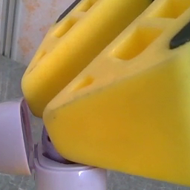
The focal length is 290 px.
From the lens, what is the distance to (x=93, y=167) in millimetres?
75

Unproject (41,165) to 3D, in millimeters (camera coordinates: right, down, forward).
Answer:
(-14, 18, 75)

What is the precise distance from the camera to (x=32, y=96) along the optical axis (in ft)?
0.308

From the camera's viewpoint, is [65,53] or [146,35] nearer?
[146,35]

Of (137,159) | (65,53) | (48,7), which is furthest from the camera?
(48,7)

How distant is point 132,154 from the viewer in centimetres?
6.6

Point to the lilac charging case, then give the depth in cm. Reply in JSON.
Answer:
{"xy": [70, 182], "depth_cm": 7.2}

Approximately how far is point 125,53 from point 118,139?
2.1cm

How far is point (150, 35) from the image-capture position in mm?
68

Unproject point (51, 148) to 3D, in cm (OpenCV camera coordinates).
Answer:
(-1.2, 1.5, 7.9)

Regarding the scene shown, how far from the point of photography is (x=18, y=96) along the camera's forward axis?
2.182ft

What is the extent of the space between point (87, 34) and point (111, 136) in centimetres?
4.3

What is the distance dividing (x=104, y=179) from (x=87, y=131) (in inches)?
0.74

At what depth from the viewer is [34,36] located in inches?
32.58

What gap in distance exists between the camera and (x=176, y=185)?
0.539m

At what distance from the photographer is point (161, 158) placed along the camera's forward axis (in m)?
0.064

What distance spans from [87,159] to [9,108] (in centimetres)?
2.5

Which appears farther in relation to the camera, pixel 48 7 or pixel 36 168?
pixel 48 7
